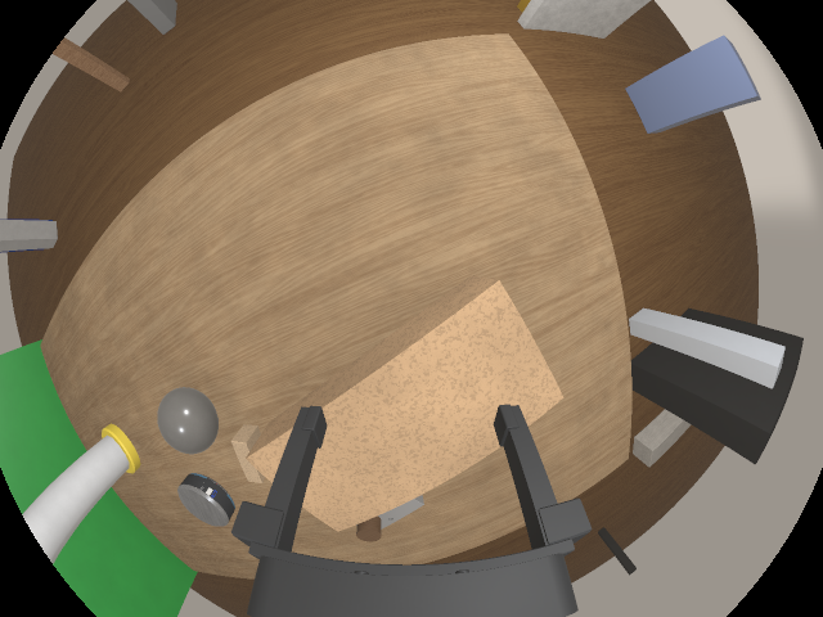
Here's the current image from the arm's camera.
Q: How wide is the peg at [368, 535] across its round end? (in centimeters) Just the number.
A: 2.8
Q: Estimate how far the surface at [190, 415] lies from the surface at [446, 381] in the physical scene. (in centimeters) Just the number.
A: 23.5
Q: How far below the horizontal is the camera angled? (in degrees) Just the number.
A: 79
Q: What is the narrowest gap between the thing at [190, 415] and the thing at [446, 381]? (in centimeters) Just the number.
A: 5.1
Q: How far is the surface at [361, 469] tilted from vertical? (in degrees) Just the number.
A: 90
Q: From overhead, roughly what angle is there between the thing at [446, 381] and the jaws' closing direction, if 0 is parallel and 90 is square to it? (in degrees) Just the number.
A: 36
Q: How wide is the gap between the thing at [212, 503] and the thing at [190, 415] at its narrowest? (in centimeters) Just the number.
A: 8.9
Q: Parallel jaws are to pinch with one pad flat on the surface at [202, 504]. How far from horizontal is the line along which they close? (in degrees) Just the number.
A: 89
